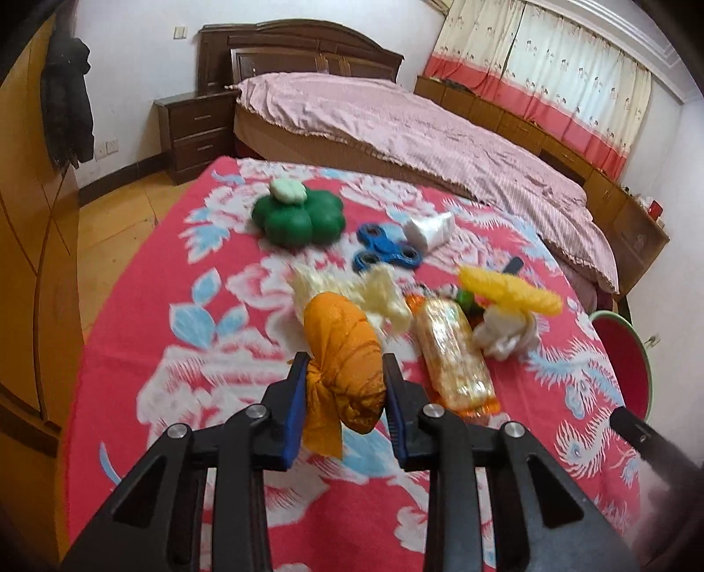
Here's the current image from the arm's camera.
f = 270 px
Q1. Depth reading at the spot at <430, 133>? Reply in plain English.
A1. Maybe 1052 mm.

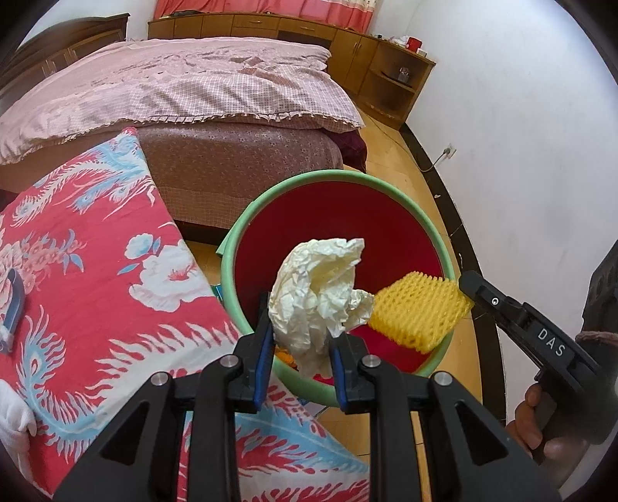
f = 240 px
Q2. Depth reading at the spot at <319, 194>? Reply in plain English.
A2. Maybe 277 mm.

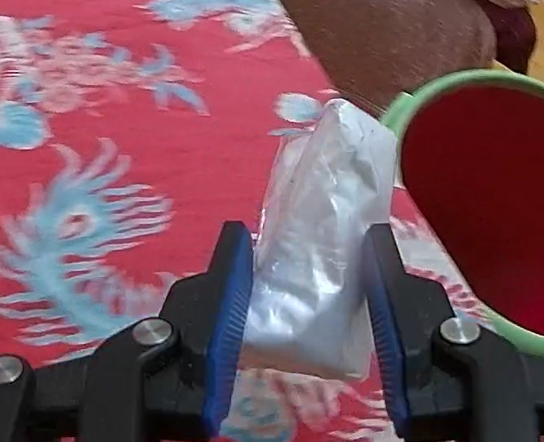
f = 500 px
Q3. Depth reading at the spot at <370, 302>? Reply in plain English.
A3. Maybe 107 mm.

